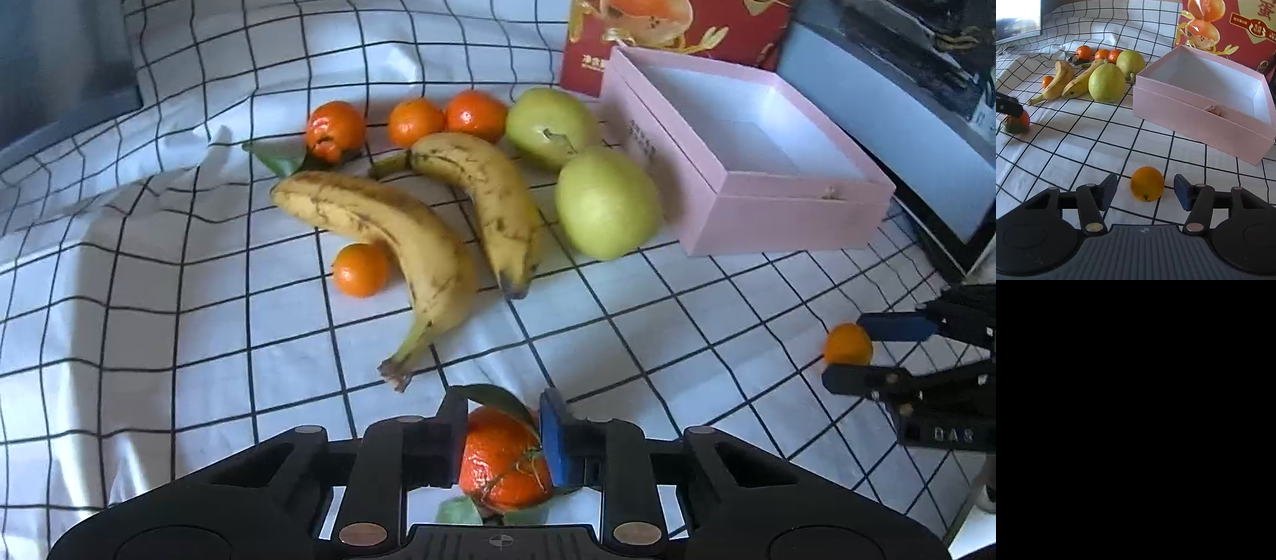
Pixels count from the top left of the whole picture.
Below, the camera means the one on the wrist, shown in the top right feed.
<question>What's the camera's distance to the small orange at x=1148, y=184, in centimetres?</question>
<answer>15.0 centimetres</answer>
<question>How much jaw opening does the small orange at x=1148, y=184 require, in centimetres?</question>
<answer>3.2 centimetres</answer>
